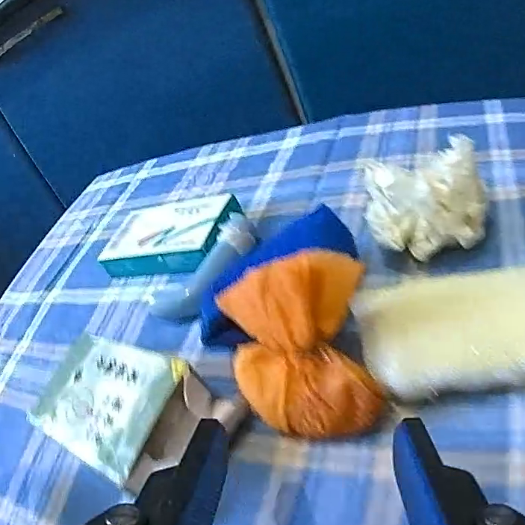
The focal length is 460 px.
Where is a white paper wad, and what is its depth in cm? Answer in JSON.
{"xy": [426, 207], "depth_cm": 18.6}
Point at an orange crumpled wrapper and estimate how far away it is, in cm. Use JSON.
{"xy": [299, 349], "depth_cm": 16.1}
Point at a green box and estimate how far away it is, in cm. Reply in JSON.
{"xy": [105, 401], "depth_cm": 18.2}
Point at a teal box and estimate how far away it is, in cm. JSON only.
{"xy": [172, 240], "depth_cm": 26.1}
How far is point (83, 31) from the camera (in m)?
0.42
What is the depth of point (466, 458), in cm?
14.8
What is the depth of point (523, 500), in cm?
13.1
